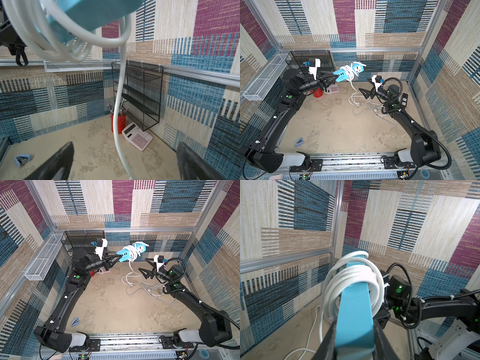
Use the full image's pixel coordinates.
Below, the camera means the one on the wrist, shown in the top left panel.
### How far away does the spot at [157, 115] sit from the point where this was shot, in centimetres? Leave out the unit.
59.0

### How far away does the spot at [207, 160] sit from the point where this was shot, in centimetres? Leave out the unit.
41.9

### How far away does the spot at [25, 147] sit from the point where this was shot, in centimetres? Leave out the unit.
57.6

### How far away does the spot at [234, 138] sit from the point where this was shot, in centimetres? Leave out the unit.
33.6

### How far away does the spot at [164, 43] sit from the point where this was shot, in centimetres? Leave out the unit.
49.8

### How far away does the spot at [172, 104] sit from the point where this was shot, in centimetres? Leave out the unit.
52.7

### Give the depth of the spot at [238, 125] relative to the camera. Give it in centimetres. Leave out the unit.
32.2

